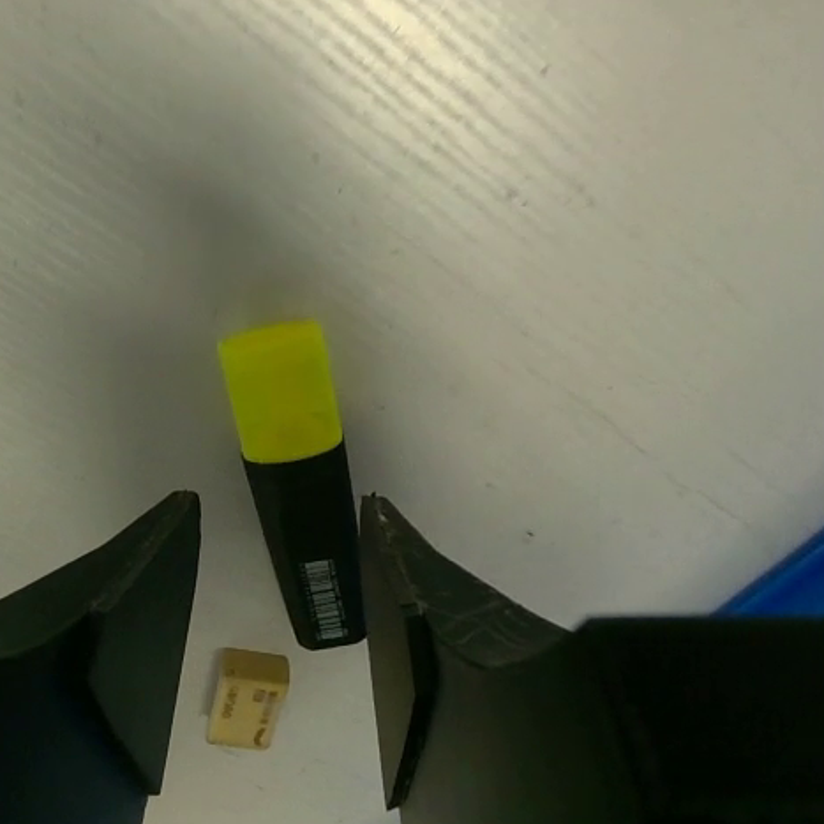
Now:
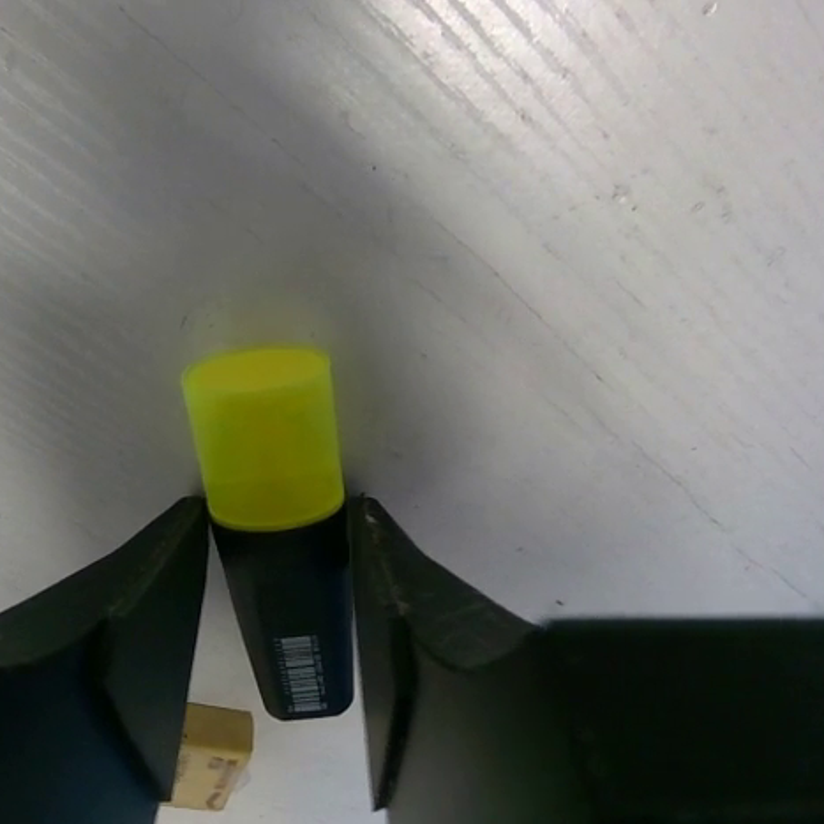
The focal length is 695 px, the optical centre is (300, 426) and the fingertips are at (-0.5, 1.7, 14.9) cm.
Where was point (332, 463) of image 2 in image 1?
[330, 402]
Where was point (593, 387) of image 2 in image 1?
[522, 341]
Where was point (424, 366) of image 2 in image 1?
[392, 335]
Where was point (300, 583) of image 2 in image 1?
[311, 505]
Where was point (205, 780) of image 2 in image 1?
[251, 714]
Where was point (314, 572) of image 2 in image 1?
[326, 495]
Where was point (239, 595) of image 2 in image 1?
[267, 524]
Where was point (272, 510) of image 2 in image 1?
[288, 443]
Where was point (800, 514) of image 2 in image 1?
[710, 441]
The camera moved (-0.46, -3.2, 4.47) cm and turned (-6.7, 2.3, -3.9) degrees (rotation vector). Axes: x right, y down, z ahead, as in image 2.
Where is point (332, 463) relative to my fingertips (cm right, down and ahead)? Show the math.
Same point in image 1: (330, 402)
Lens distortion: small
Without the rotation = (330, 402) rotated by (6.7, -2.3, 3.9) degrees = (307, 321)
Disparity in y = 321 − 463 = -142 px
Pixels from centre = 321 − 426 = -105 px
Depth = (focal length × move down − pixels from centre × move ahead) ÷ disparity = (695 × (-3.2) − (-105) × 4.47) ÷ (-142) = (-2224 − (-469.35)) ÷ (-142) = -1754.65 ÷ (-142) = 12.4 cm
Right of the camera = (x − centre x) × depth ÷ focal length = (332 − 300) × 12.4 ÷ 695 = 0.6 cm
Down from the camera = (y − centre y) × depth ÷ focal length = (463 − 426) × 12.4 ÷ 695 = 0.7 cm
From the fingertips = (right, down, depth) − fingertips = (0.6, 0.7, 12.4) − (-0.5, 1.7, 14.9) = (1.1, -1.0, -2.5) cm
Would closing now pinch that exact spot? no
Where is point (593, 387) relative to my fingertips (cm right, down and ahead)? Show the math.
Same point in image 1: (522, 341)
Lens distortion: small
Without the rotation = (522, 341) rotated by (6.7, -2.3, 3.9) degrees = (504, 273)
Disparity in y = 273 − 387 = -114 px
Pixels from centre = 273 − 426 = -153 px
Depth = (focal length × move down − pixels from centre × move ahead) ÷ disparity = (695 × (-3.2) − (-153) × 4.47) ÷ (-114) = (-2224 − (-683.91)) ÷ (-114) = -1540.09 ÷ (-114) = 13.5 cm
Right of the camera = (x − centre x) × depth ÷ focal length = (593 − 300) × 13.5 ÷ 695 = 5.7 cm
Down from the camera = (y − centre y) × depth ÷ focal length = (387 − 426) × 13.5 ÷ 695 = -0.8 cm
From the fingertips = (right, down, depth) − fingertips = (5.7, -0.8, 13.5) − (-0.5, 1.7, 14.9) = (6.2, -2.5, -1.4) cm
Would closing now pinch that exact spot? no
